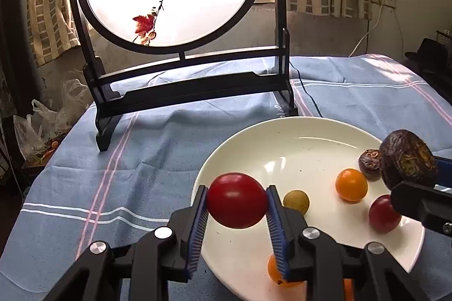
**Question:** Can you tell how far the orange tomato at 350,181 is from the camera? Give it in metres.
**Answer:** About 0.21 metres from the camera.

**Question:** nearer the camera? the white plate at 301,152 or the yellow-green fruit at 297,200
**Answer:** Closer: the yellow-green fruit

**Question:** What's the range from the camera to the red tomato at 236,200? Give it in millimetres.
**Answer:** Looks like 102 millimetres.

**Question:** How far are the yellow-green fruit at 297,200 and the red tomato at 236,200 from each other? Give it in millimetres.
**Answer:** Best guess: 124 millimetres.

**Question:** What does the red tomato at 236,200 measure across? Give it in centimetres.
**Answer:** About 3 centimetres across.

